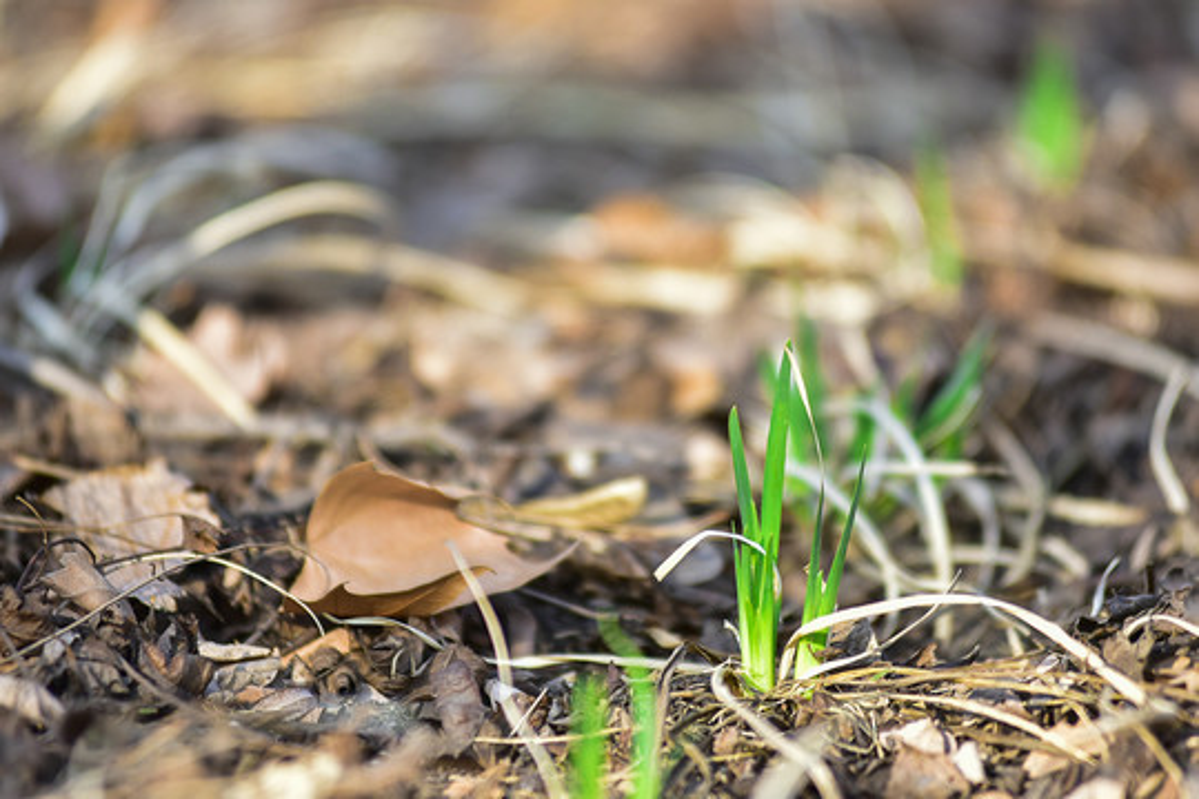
- How far is the dry brown grass blade at 1013,613 from the green grass sprout at 764,538, in cm?
- 6.9 centimetres
- How far is the surface at 5,320 from the decaying leaf fragment at 398,549, in cm?
- 21.3 centimetres
- How far is the surface at 389,396 from the surface at 405,580, in cm?
- 17.2 centimetres
- How far away from the viewer does the decaying leaf fragment at 398,549 sit, in cm?
- 41.5 centimetres
- What's the depth to the green grass sprout at 764,538, in cm?
- 39.0 centimetres
